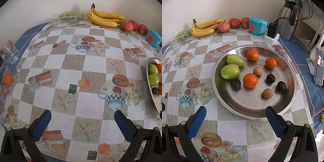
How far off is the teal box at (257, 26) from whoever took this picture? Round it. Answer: approximately 12 inches
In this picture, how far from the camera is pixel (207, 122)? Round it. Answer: approximately 6 inches
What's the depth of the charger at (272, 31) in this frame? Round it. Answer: approximately 10 inches
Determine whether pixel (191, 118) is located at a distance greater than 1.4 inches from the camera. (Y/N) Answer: Y
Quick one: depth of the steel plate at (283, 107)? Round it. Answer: approximately 6 inches
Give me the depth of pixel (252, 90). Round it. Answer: approximately 8 inches
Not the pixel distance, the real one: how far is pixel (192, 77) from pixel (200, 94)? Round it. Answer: approximately 3 inches
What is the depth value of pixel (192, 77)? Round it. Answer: approximately 8 inches
